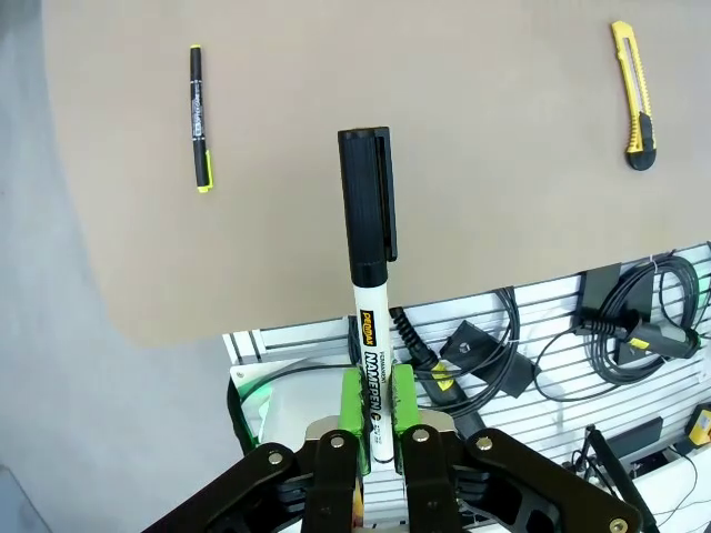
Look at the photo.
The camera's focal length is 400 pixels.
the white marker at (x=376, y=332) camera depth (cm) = 13.2
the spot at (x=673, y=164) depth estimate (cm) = 31.2
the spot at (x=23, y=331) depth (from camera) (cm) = 142.2
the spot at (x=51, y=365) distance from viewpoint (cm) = 147.0
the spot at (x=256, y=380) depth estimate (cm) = 56.3
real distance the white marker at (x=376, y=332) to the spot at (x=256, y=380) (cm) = 47.8
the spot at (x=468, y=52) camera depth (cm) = 29.6
